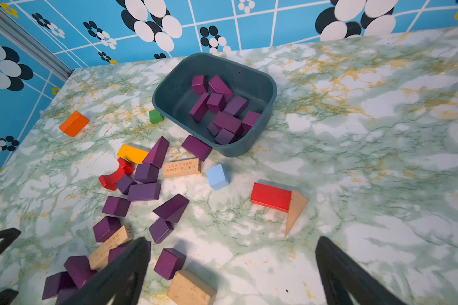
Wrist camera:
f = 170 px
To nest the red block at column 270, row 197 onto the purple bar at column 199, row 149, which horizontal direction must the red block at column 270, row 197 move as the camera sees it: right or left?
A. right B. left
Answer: B.
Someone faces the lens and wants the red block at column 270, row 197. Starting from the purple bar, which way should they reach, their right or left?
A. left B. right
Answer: A.
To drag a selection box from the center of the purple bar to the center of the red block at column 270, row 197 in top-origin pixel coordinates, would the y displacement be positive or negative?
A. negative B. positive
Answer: B.
